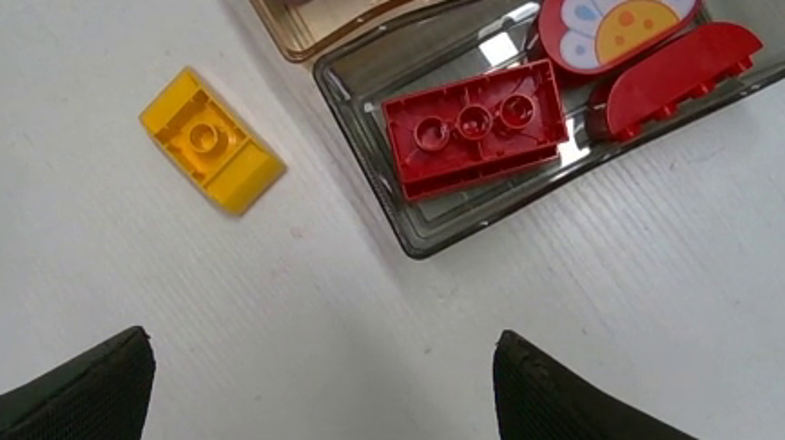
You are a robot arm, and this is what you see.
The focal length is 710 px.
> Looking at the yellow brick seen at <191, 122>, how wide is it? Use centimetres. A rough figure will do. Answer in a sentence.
Edge to edge, the yellow brick seen at <191, 122> spans 3cm.
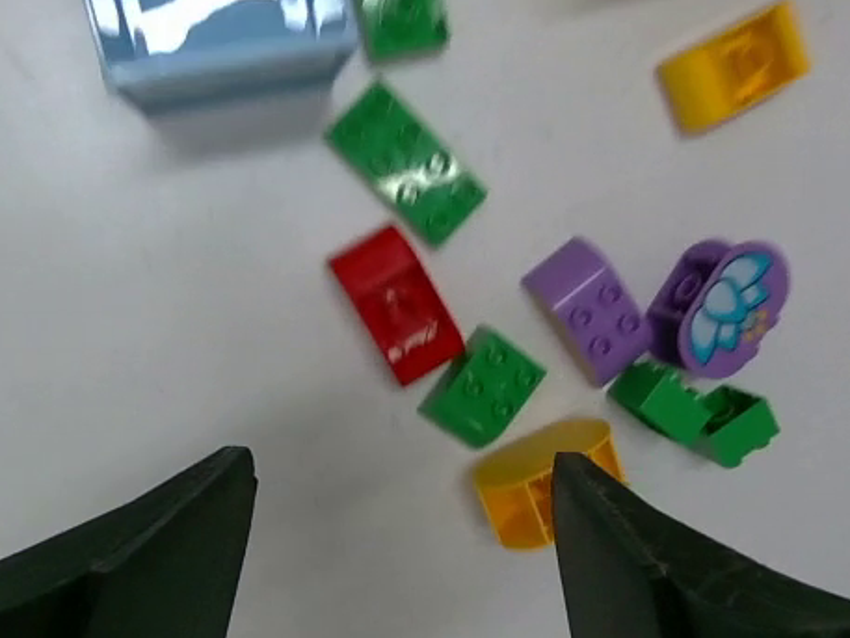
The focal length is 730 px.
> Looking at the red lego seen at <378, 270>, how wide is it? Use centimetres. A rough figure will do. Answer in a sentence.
Edge to edge, the red lego seen at <378, 270> spans 3cm.
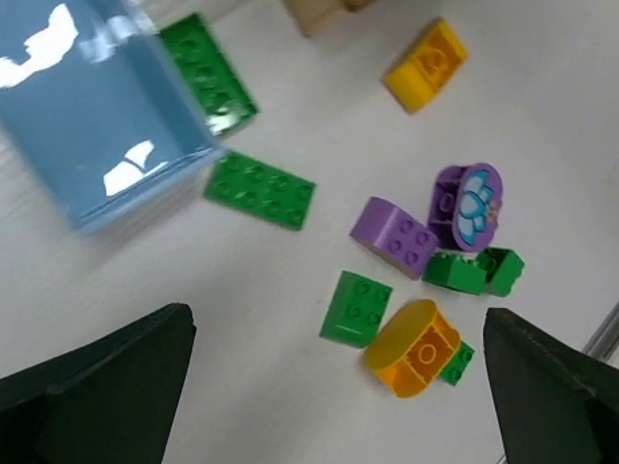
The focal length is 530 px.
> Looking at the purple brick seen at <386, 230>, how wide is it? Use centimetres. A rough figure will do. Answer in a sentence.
Edge to edge, the purple brick seen at <386, 230> spans 3cm.
